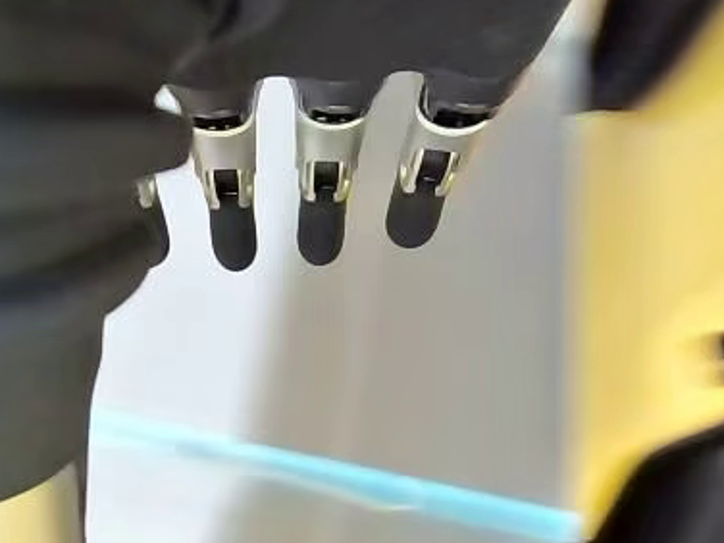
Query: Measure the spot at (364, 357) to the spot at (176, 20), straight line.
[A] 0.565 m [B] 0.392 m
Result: [A] 0.565 m
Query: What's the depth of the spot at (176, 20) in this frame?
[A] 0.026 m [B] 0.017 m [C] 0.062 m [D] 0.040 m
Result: [C] 0.062 m
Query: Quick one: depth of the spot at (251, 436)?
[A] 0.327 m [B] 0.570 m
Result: [B] 0.570 m
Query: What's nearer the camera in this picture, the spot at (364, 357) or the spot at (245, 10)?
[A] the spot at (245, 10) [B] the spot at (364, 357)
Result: [A] the spot at (245, 10)
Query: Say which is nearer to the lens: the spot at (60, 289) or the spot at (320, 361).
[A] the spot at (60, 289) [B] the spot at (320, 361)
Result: [A] the spot at (60, 289)
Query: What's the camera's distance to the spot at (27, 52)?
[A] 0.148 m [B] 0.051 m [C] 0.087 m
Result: [B] 0.051 m
